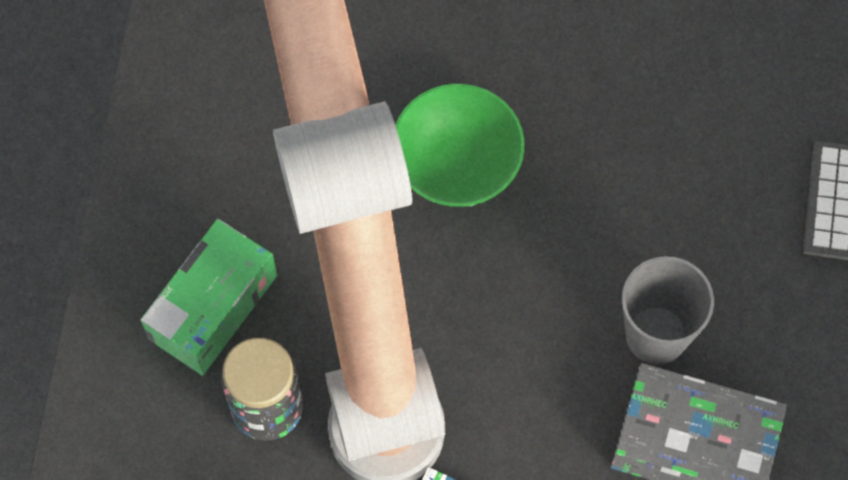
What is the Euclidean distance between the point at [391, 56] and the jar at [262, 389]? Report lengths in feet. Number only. 1.5
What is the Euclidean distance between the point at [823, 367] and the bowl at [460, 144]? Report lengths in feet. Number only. 1.5
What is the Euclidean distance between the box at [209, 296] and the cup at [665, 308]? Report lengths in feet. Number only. 1.5
